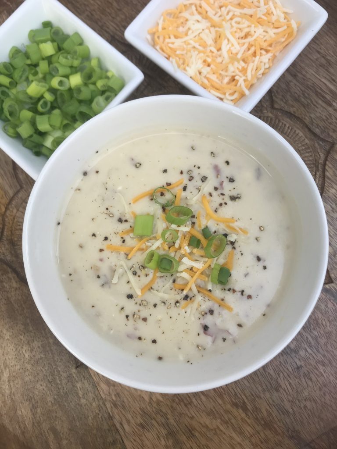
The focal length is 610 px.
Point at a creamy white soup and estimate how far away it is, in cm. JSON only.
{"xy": [196, 254], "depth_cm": 30.8}
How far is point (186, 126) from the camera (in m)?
0.318
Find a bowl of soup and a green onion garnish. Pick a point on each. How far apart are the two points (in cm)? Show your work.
Bowl of soup: at (175, 244), depth ≈ 30.6 cm
Green onion garnish: at (179, 215), depth ≈ 31.0 cm
Difference across the image ≈ 1.5 cm
Depth difference = 31.0 - 30.6 = 0.4 cm
Total distance = sqrt(difference across the image^2 + depth difference^2) = sqrt(1.5^2 + 0.4^2) = 1.6 cm
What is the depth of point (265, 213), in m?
0.314
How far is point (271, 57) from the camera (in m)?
0.360
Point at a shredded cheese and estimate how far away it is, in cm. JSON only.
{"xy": [214, 298], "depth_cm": 31.3}
